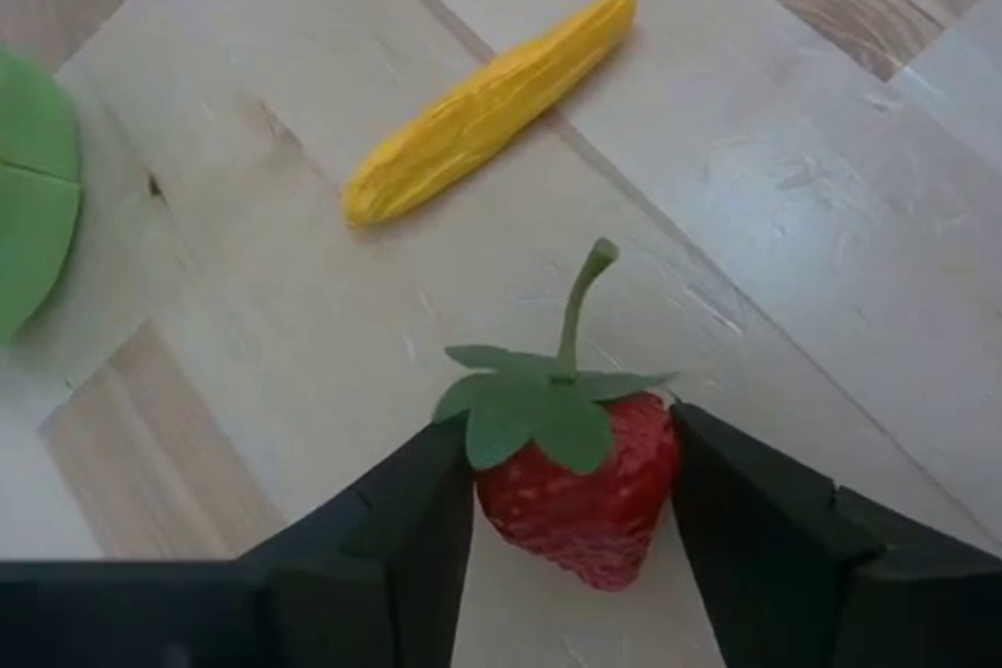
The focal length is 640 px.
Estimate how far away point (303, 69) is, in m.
0.14
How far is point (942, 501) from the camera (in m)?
0.10
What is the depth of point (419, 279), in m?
0.13
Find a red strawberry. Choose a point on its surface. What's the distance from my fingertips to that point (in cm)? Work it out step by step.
Where the fingertips would meet: at (574, 430), depth ≈ 10.9 cm
Red strawberry: at (580, 519), depth ≈ 9.2 cm
Ahead = object depth − fingertip depth = 9.2 − 10.9 = -1.7 cm
Right of the fingertips ≈ -0.1 cm
Down from the fingertips ≈ 1.0 cm
Total distance = √(ahead² + right² + down²) = √((-1.7)² + (-0.1)² + 1.0²) = 2.0 cm
